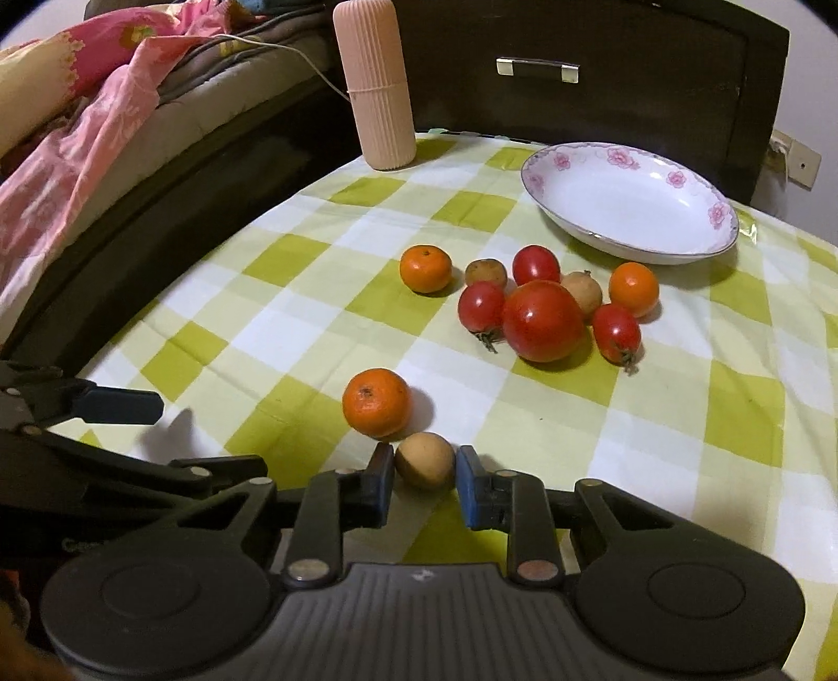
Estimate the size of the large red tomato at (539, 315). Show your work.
Physical span: about 4.1 cm
Edge pixels: (525, 284), (559, 359)
Apparent span = sqrt((559 - 525)^2 + (359 - 284)^2) = 82 px
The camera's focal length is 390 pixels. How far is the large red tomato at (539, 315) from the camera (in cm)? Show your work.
Depth = focal length * physical span / apparent span = 390 * 4.1 / 82 = 19.5 cm
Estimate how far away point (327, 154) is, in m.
0.494
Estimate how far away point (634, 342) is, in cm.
18.5
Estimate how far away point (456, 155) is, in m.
0.379
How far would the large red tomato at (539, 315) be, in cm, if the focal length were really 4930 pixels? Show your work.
Depth = focal length * physical span / apparent span = 4930 * 4.1 / 82 = 246.5 cm
